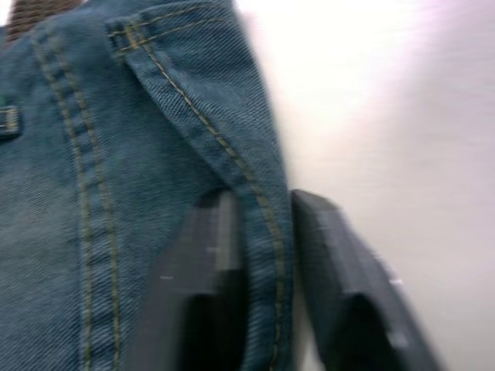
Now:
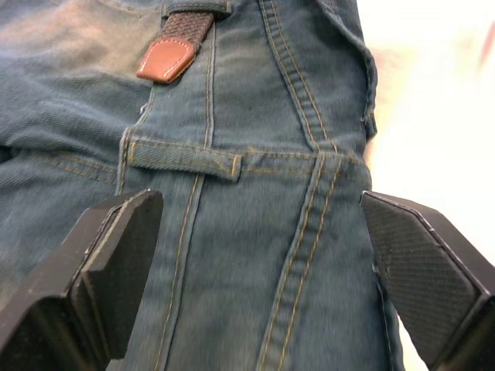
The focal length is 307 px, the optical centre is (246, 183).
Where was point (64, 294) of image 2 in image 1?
on the gripper
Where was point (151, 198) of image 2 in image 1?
on the gripper
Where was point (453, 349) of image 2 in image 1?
on the gripper
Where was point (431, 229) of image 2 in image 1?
on the gripper
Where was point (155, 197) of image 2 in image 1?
on the gripper
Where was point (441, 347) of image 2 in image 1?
on the gripper
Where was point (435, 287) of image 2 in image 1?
on the gripper
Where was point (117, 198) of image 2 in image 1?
on the gripper
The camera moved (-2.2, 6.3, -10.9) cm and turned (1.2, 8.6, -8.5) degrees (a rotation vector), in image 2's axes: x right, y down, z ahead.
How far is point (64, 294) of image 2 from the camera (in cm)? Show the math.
In image 1: it moves with the camera, so can't triangulate
Depth by eye ≈ 5.2 cm
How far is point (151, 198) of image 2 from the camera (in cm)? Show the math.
In image 1: it moves with the camera, so can't triangulate
Depth by eye ≈ 8.4 cm
